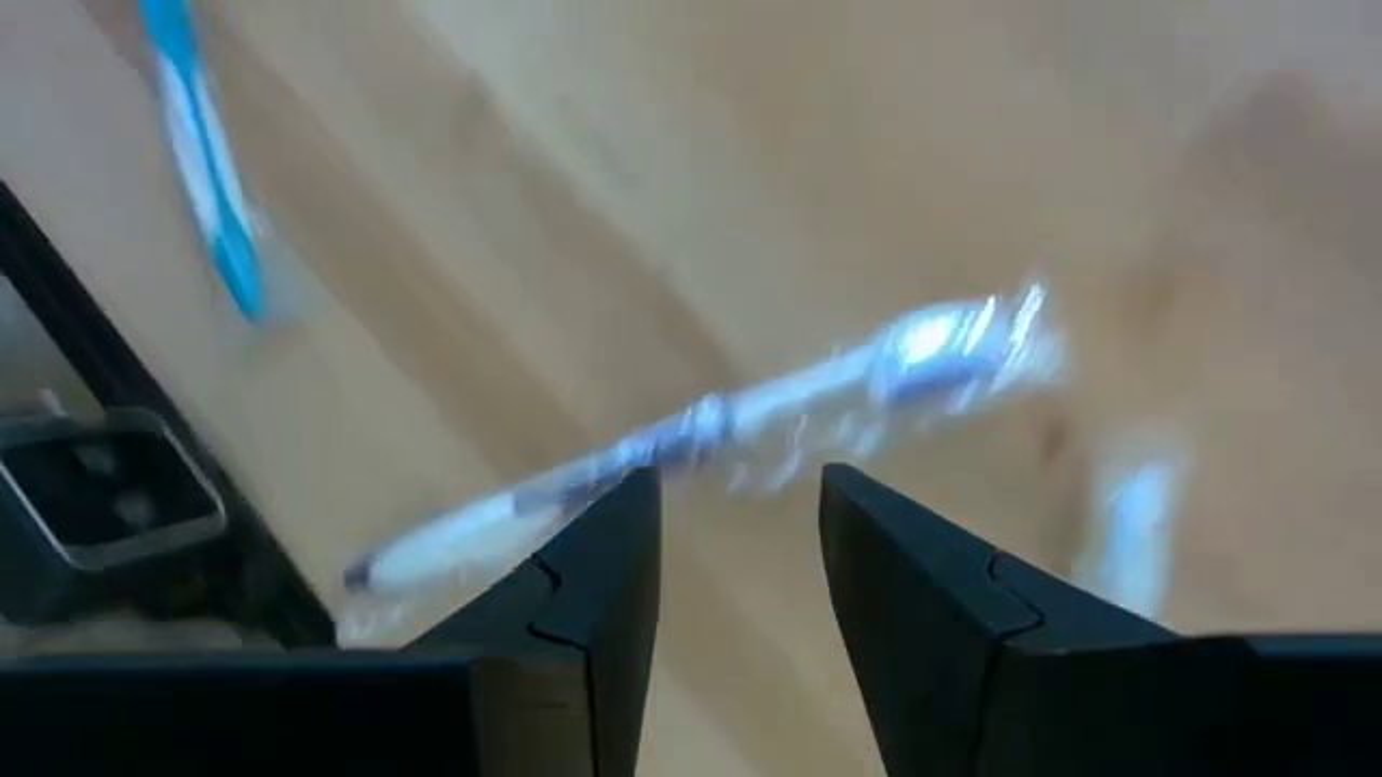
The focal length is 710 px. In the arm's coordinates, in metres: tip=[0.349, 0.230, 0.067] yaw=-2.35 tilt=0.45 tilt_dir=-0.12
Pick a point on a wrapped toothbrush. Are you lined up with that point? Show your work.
Wrapped toothbrush: at (713, 421)
Spot straight below the gripper: (809, 450)
Offset right in the image ≈ -0.025 m
Offset up in the image ≈ 0.007 m
Image right, in the arm's axes = (cos(yaw), sin(yaw)) = (cos(-2.35), sin(-2.35)) = (-0.703, -0.711)
Image up, in the arm's axes = (-sin(yaw), cos(yaw)) = (0.711, -0.703)
Move = offset right * image right + offset up * image up = -0.025 * (-0.703, -0.711) + 0.007 * (0.711, -0.703) = (0.023, 0.013) m
Target = tip + move = (0.349, 0.230) + (0.023, 0.013) = (0.372, 0.243) m
Length of the move = sqrt(0.023^2 + 0.013^2) = 0.026 m
Lined up (within 0.02 m)? 0.026 >= 0.02, so no
